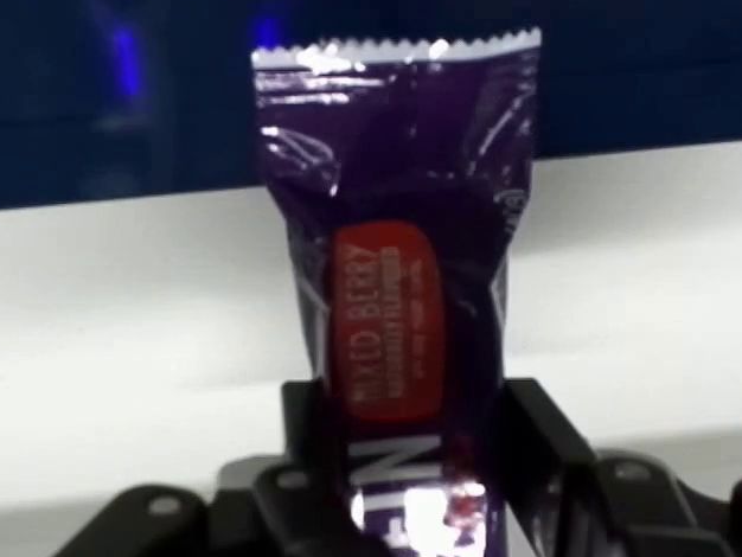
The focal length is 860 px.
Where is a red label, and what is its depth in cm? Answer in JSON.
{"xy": [385, 281], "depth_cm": 14.7}
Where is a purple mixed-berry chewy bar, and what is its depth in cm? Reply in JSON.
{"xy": [396, 121], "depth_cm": 14.1}
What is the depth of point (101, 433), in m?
0.318
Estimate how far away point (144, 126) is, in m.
0.192
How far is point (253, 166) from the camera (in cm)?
18.6
